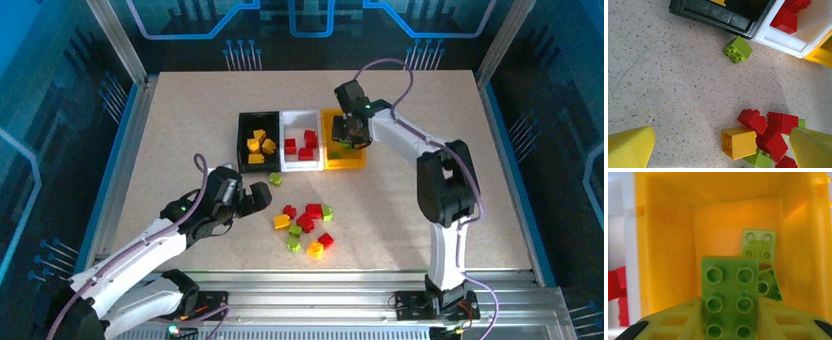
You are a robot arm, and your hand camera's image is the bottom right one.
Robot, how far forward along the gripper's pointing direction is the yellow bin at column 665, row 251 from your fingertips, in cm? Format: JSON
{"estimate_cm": 3.4}
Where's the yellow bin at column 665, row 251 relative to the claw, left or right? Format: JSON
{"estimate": "left"}
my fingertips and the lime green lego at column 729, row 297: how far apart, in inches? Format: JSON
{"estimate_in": 0.6}
